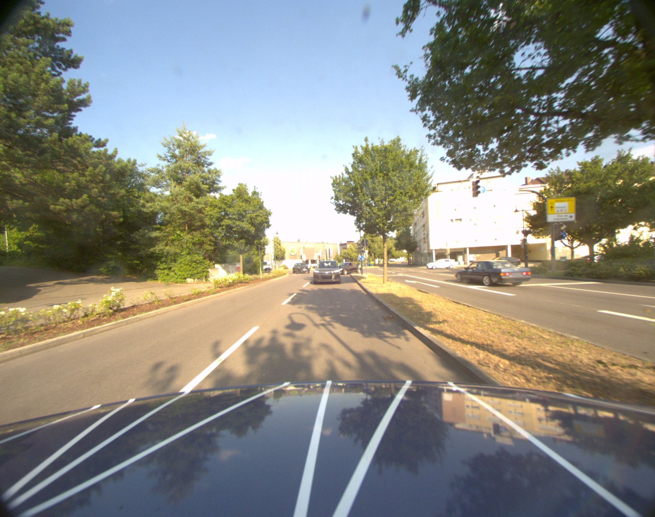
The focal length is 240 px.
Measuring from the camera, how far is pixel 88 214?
1109 cm

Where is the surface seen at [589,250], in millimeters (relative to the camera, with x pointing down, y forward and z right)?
(-604, 18925, 21235)

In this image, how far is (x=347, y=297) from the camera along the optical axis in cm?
1091

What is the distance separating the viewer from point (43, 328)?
5293mm

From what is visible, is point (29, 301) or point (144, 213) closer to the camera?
point (29, 301)

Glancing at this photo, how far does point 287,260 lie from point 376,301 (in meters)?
64.9

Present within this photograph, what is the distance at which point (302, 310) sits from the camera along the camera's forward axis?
808cm

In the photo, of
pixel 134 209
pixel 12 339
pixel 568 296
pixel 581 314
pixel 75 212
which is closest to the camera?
pixel 12 339

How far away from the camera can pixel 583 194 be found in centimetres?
1674

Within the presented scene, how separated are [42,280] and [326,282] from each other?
60.0 ft

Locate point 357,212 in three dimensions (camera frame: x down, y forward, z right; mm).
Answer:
(-2300, 11831, 1513)

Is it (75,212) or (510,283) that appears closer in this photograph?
(510,283)

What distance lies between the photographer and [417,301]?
8.49m

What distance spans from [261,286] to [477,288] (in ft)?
44.0

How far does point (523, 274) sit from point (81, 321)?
15.5 m

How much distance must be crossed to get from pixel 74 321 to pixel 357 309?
7820 millimetres

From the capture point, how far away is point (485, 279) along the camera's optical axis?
12255mm

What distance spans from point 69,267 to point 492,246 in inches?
2120

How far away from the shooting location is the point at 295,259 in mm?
74945

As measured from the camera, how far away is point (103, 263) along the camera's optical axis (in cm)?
1904

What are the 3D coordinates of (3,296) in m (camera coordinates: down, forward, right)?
(1.70, 10.73, -14.59)

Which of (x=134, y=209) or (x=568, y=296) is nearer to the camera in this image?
(x=568, y=296)

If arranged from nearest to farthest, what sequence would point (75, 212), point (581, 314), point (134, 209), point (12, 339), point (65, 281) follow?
point (12, 339)
point (581, 314)
point (75, 212)
point (65, 281)
point (134, 209)
